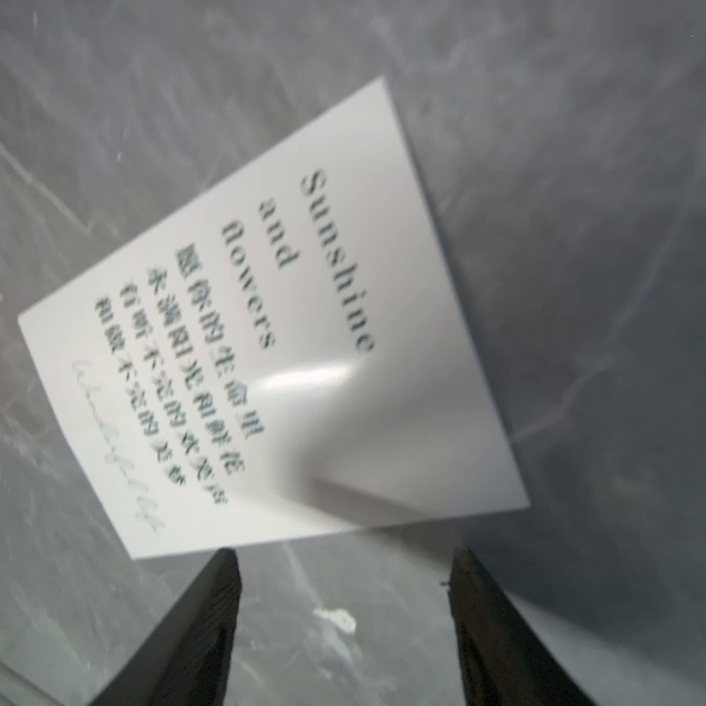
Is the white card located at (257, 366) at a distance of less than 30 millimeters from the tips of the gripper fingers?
no

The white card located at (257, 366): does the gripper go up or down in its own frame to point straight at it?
up

